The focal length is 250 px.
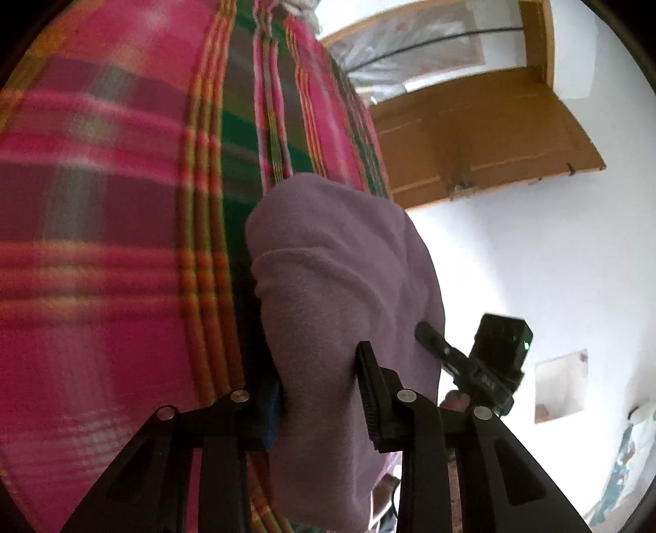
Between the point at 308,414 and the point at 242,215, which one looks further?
the point at 242,215

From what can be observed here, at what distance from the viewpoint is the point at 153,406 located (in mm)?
81

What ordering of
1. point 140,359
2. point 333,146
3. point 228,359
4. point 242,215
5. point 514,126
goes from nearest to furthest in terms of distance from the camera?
point 140,359, point 228,359, point 242,215, point 333,146, point 514,126

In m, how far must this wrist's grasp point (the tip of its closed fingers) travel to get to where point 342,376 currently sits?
0.02

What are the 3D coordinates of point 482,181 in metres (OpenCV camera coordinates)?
(0.853, -0.553, 1.117)

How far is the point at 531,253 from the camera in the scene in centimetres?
112.1

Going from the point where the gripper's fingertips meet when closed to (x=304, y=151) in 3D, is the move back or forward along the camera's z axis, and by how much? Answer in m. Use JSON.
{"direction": "forward", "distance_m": 0.100}

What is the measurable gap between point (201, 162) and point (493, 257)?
5.093ft

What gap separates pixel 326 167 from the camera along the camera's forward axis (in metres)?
0.26

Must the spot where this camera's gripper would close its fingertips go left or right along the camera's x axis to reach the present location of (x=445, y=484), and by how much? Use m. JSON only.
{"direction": "right", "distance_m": 0.030}

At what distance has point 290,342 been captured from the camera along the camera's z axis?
105 mm

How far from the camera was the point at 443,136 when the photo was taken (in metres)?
1.27

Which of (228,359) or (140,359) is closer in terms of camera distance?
(140,359)

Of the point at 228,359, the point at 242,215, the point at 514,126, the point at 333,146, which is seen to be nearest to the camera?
the point at 228,359

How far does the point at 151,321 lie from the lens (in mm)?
91

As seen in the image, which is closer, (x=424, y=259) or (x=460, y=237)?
(x=424, y=259)

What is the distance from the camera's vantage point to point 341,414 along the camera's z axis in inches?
4.09

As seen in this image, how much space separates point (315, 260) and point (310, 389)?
0.06 metres

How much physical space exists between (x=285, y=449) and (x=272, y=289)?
75 millimetres

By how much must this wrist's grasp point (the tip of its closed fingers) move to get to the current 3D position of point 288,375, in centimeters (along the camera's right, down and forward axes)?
(-1.6, 0.6, -2.8)

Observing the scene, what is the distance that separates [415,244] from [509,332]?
0.17m

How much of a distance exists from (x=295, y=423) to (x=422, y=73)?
2.19 metres

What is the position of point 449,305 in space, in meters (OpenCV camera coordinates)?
(0.740, 0.143, 1.402)

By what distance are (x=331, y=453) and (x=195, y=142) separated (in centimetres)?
18.5

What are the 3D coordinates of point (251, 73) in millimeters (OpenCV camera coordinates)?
(-73, -201, 174)

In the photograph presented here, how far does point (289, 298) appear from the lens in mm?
110

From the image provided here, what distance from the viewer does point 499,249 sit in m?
1.24
